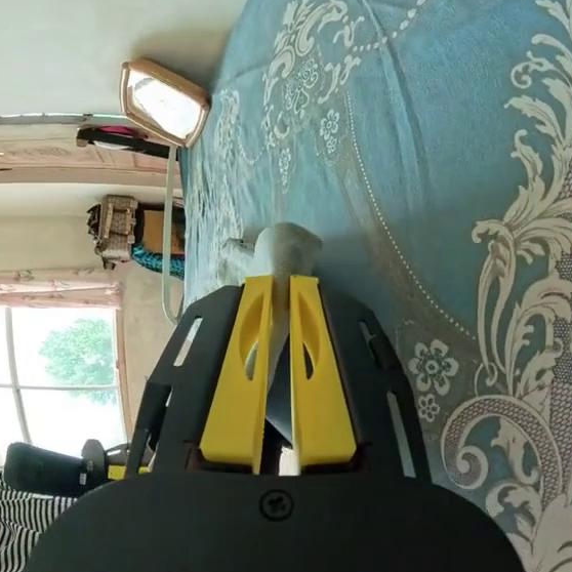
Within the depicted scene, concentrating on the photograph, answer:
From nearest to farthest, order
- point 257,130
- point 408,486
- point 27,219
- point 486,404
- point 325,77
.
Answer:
point 408,486 → point 486,404 → point 325,77 → point 257,130 → point 27,219

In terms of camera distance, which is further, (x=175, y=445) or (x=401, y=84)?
(x=401, y=84)

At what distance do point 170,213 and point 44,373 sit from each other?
3186mm

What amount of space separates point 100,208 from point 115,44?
1.900 meters

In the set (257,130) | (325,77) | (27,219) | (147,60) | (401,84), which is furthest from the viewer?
(27,219)

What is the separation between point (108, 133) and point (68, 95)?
1.010 ft

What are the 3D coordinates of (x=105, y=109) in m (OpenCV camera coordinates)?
(-0.832, -0.823, 1.025)

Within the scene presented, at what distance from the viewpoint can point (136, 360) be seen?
121.00 inches

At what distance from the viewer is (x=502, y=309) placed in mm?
140

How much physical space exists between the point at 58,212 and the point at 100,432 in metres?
2.744

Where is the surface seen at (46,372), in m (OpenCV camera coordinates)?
(-2.932, 1.077, 2.697)

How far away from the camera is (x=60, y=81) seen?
74.7 centimetres

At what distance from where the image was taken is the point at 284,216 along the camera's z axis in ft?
1.314

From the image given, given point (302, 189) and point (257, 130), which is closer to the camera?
point (302, 189)

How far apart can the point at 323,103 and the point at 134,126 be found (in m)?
1.293

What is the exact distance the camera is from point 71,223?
2.624m

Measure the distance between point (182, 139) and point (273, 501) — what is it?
1.370 m

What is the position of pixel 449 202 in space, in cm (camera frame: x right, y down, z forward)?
(11.1, -5.6, 17.3)

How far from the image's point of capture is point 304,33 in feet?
1.077

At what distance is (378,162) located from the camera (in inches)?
9.13

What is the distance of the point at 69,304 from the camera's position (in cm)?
262.8

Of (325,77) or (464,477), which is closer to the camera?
(464,477)

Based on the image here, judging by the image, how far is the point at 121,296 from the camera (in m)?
2.942
